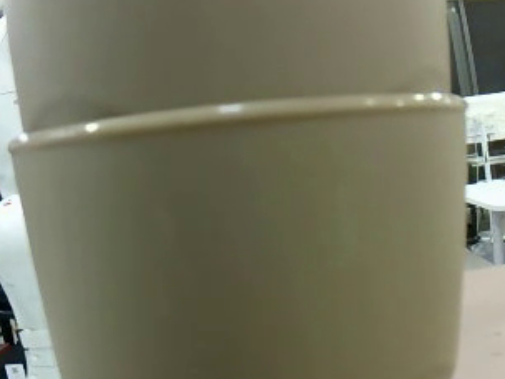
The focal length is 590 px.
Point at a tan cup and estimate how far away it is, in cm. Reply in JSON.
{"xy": [248, 263], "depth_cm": 6.8}
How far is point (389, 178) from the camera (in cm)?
6.9
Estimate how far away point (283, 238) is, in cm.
6.7
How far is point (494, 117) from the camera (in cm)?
473.7
